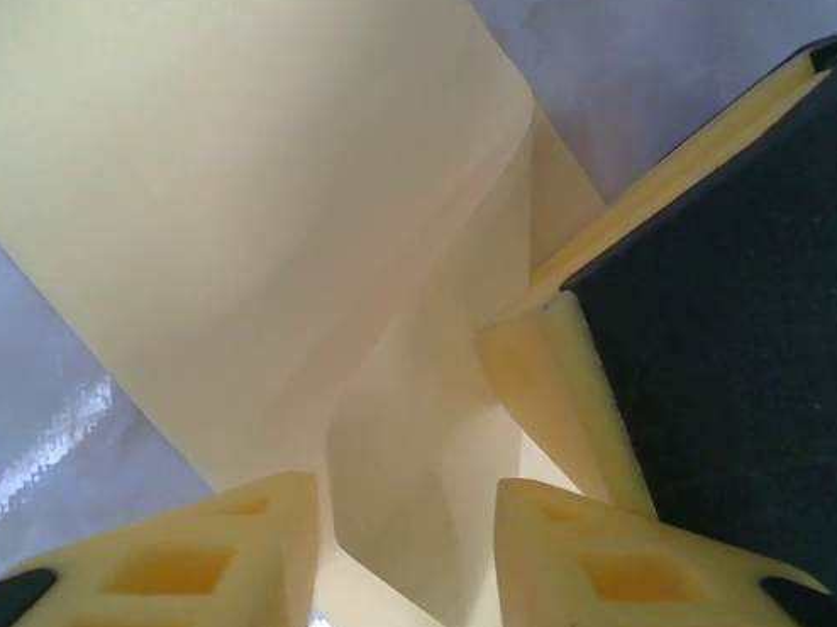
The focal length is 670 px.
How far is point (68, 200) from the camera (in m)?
0.116
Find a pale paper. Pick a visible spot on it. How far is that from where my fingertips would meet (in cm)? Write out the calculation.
Where the fingertips would meet: pixel (409, 508), depth ≈ 9.4 cm
Pale paper: pixel (205, 80), depth ≈ 12.0 cm
Ahead = object depth - fingertip depth = 12.0 - 9.4 = 2.6 cm
Right of the fingertips ≈ -3.7 cm
Down from the fingertips ≈ -6.8 cm
Distance = sqrt(ahead^2 + right^2 + down^2) = sqrt(2.6^2 + (-3.7)^2 + (-6.8)^2) = 8.2 cm
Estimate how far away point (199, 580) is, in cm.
7.2
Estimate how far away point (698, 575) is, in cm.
6.6
